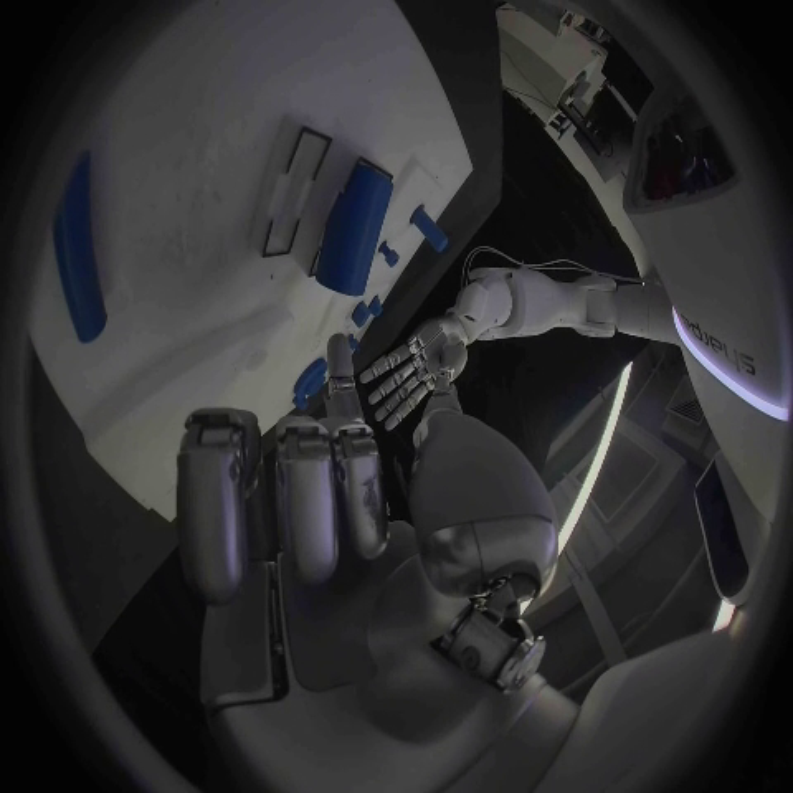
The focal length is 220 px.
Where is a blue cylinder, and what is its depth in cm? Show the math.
Position in the image: (354, 227)
Edges: (336, 291), (370, 166)
Span in the image = √((370 − 336)² + (291 − 166)²) = 130 px
Physical span ≈ 6.3 cm
Distance = focal length × physical span / span in the image = 220 × 6.3 / 130 = 10.7 cm
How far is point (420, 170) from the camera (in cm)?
16.1
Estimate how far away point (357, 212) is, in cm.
10.7
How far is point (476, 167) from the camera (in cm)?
23.7
